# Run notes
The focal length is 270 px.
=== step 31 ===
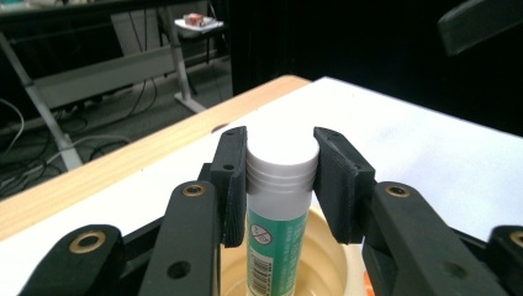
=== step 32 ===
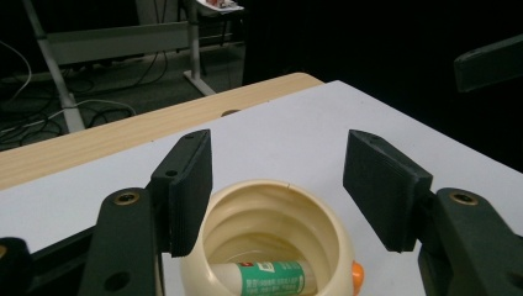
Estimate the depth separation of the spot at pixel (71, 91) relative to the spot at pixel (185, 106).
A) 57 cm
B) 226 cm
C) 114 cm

C)

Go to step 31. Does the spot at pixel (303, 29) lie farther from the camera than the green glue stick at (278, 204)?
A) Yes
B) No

A)

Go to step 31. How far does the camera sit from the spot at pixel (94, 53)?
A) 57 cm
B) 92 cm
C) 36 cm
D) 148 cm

D)

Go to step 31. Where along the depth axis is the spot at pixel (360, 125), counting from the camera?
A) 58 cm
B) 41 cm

B)

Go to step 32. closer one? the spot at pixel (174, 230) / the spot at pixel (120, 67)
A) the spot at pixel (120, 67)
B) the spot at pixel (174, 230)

B)

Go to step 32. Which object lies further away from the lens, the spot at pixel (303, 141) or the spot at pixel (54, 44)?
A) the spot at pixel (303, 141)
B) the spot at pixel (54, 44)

B)

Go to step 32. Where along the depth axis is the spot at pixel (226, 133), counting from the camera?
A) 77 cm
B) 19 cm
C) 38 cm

C)

